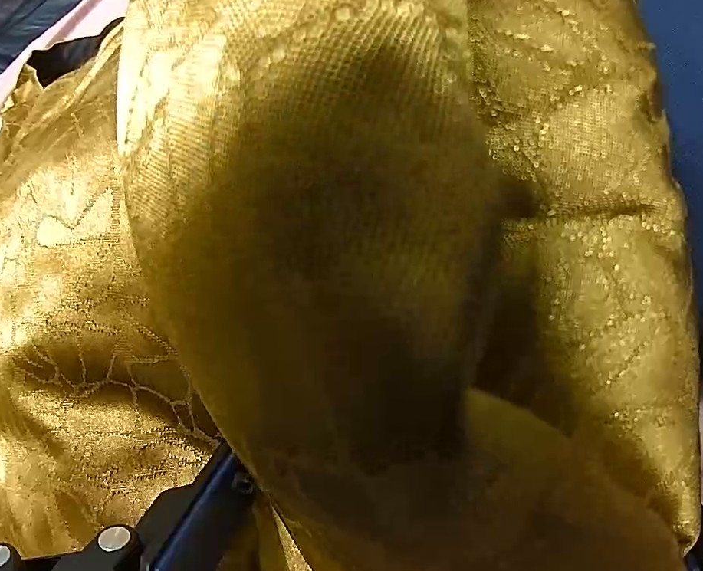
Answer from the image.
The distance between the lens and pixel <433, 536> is 5.8 centimeters.
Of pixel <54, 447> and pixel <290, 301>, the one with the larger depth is pixel <54, 447>.
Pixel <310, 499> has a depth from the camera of 6.4 centimeters.
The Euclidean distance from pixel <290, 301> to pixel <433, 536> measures 3.7 centimeters.
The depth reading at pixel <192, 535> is 7.6 centimeters.
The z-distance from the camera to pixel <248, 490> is 9.7 centimeters.
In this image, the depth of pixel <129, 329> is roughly 11.3 centimeters.
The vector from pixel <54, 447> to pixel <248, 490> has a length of 7.2 centimeters.
